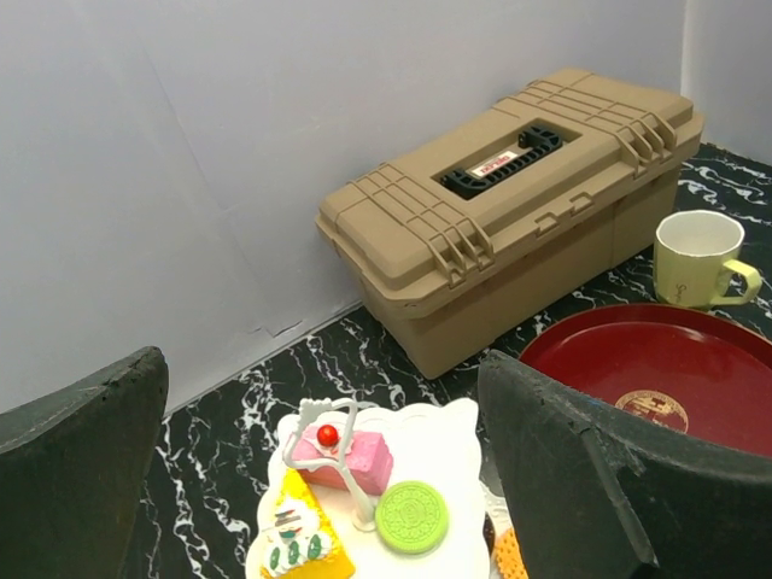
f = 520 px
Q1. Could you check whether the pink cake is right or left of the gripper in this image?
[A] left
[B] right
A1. B

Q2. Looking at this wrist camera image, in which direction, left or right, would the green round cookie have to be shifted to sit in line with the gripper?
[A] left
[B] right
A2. A

